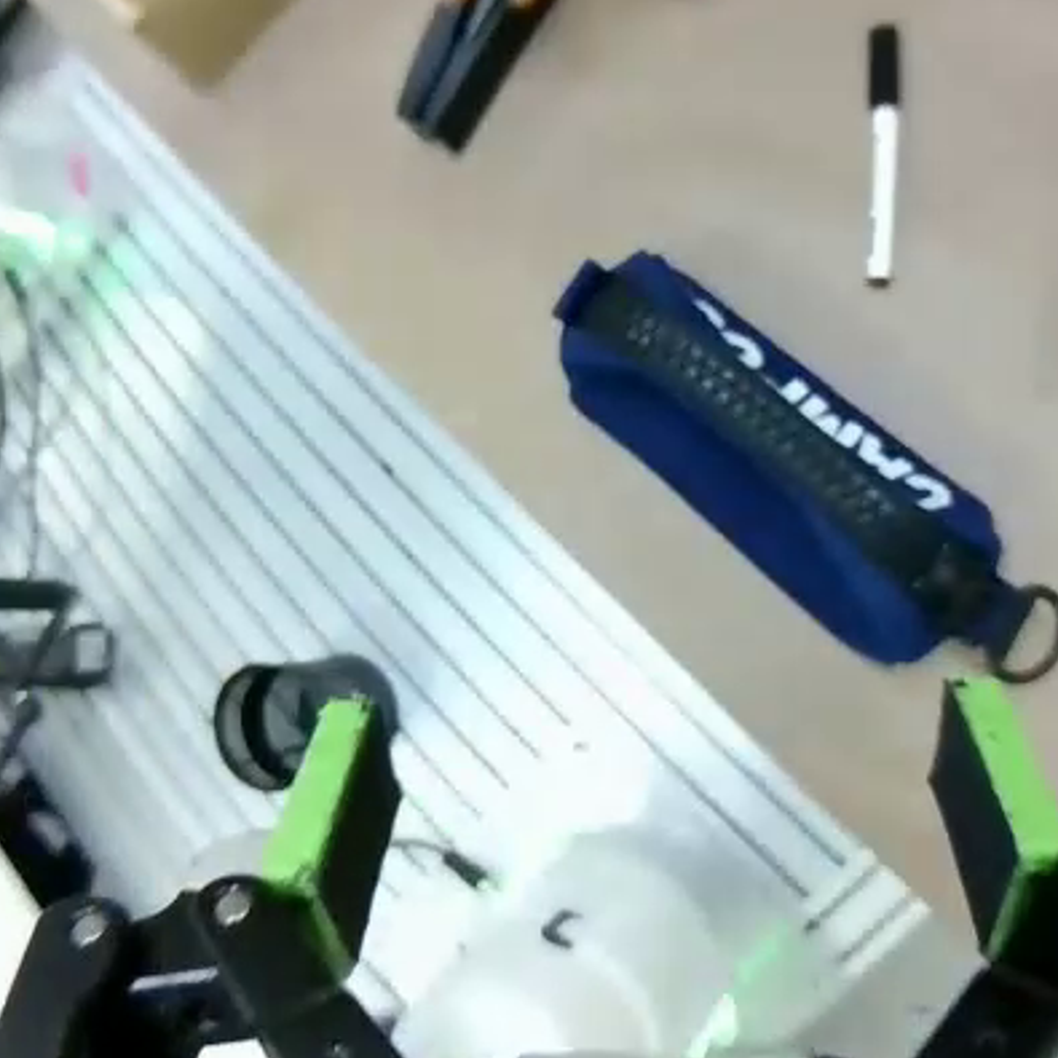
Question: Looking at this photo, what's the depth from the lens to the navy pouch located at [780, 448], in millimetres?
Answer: 362 mm

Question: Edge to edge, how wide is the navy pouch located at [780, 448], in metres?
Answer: 0.08 m

